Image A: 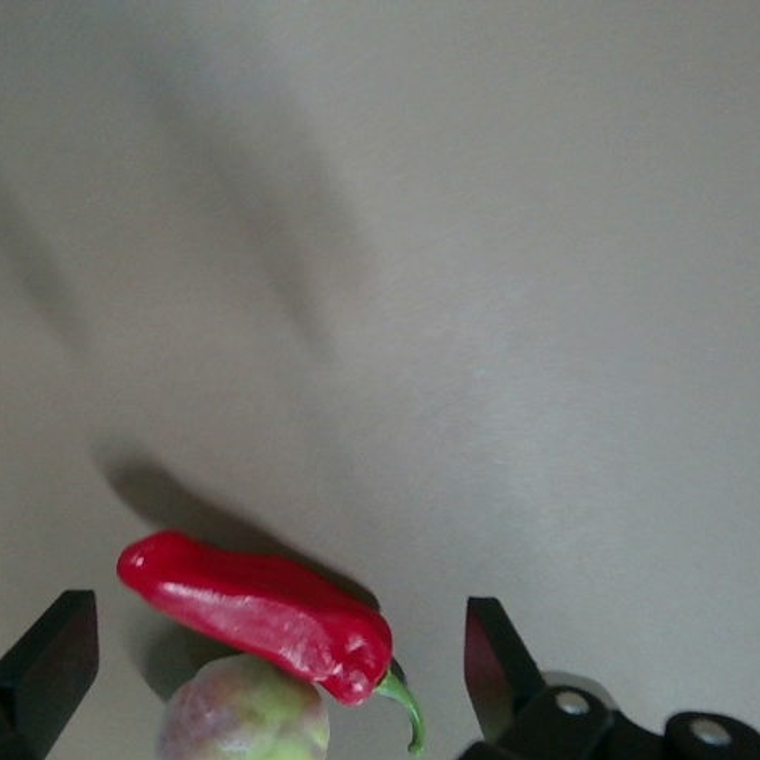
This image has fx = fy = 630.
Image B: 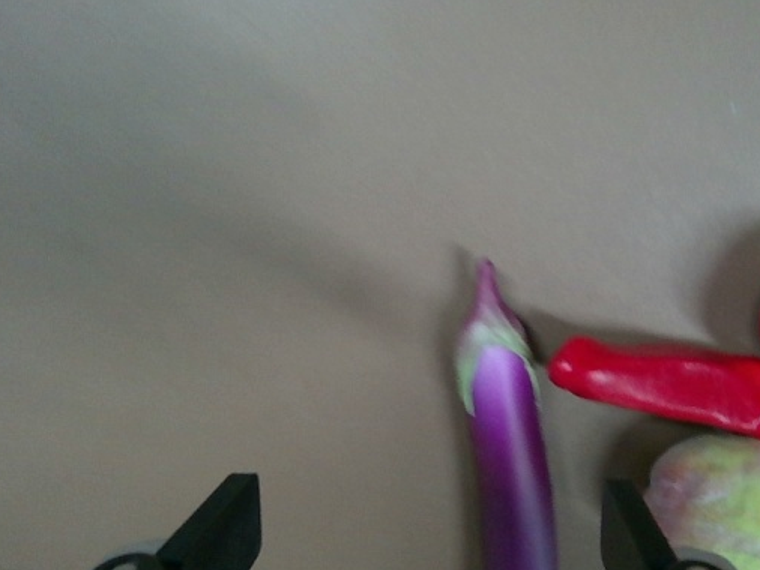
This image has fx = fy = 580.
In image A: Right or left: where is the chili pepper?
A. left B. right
A

